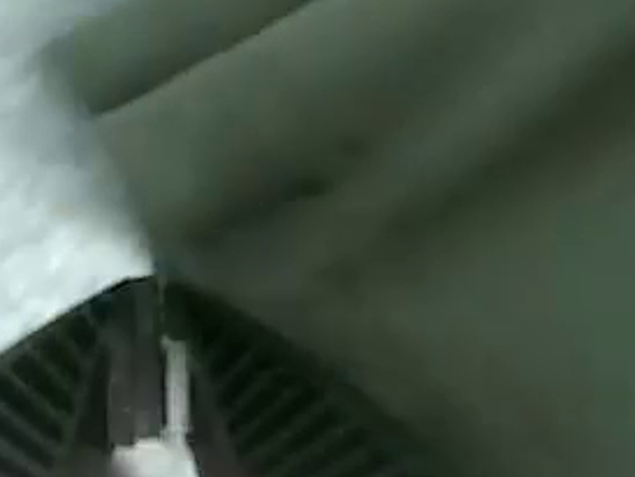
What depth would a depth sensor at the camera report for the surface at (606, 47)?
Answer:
13.2 centimetres
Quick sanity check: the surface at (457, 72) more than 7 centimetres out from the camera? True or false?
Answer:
true
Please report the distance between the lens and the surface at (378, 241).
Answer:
14.0 centimetres
